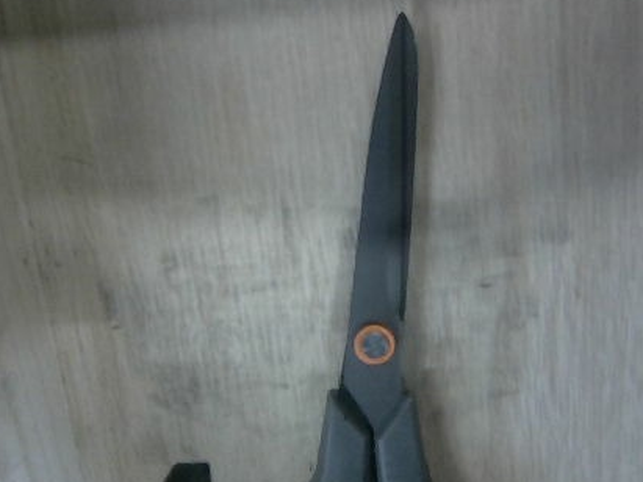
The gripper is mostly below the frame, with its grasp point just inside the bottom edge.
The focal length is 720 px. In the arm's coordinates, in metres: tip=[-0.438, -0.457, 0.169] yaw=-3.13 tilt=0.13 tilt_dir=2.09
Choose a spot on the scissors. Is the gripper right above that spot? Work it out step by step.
Scissors: at (371, 460)
Where the gripper would land: (413, 411)
Offset right in the image ≈ -0.011 m
Offset up in the image ≈ -0.015 m
Image right, in the arm's axes = (cos(yaw), sin(yaw)) = (cos(-3.13), sin(-3.13)) = (-1.000, -0.012)
Image up, in the arm's axes = (-sin(yaw), cos(yaw)) = (0.012, -1.000)
Move = offset right × image right + offset up × image up = -0.011 × (-1.000, -0.012) + (-0.015) × (0.012, -1.000) = (0.011, 0.015) m
New position = tip + move = (-0.438, -0.457) + (0.011, 0.015) = (-0.427, -0.442) m
Length of the move = √(0.011² + 0.015²) = 0.019 m
Lined up (within 0.02 m)? 0.019 < 0.02, so yes
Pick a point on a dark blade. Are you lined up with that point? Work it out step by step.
Dark blade: at (385, 226)
Where the gripper would land: (413, 411)
Offset right in the image ≈ -0.007 m
Offset up in the image ≈ 0.049 m
Image right, in the arm's axes = (cos(yaw), sin(yaw)) = (cos(-3.13), sin(-3.13)) = (-1.000, -0.012)
Image up, in the arm's axes = (-sin(yaw), cos(yaw)) = (0.012, -1.000)
Move = offset right × image right + offset up × image up = -0.007 × (-1.000, -0.012) + 0.049 × (0.012, -1.000) = (0.008, -0.049) m
New position = tip + move = (-0.438, -0.457) + (0.008, -0.049) = (-0.430, -0.506) m
Length of the move = √(0.008² + (-0.049)²) = 0.050 m
Lined up (within 0.02 m)? 0.050 ≥ 0.02, so no
